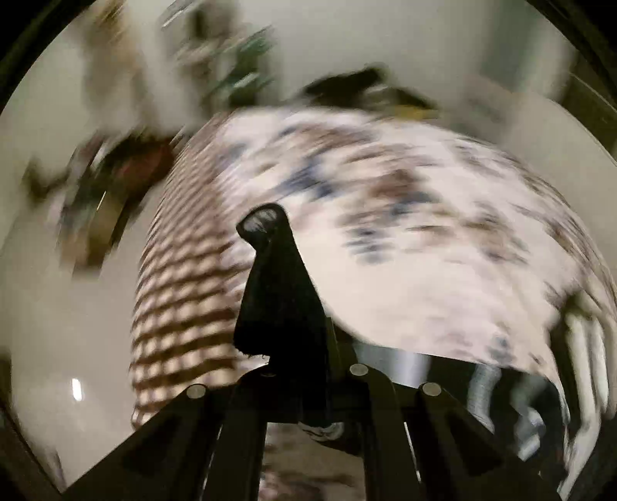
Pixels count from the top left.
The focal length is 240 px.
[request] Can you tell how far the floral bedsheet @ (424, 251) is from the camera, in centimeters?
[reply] About 33.4 cm.
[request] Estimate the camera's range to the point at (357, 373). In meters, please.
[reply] About 0.078 m.
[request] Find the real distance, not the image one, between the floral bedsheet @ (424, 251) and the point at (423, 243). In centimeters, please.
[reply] About 1.6 cm.
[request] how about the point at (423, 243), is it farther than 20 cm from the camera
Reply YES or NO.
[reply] YES.
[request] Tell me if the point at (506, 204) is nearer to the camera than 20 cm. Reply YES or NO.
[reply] NO.
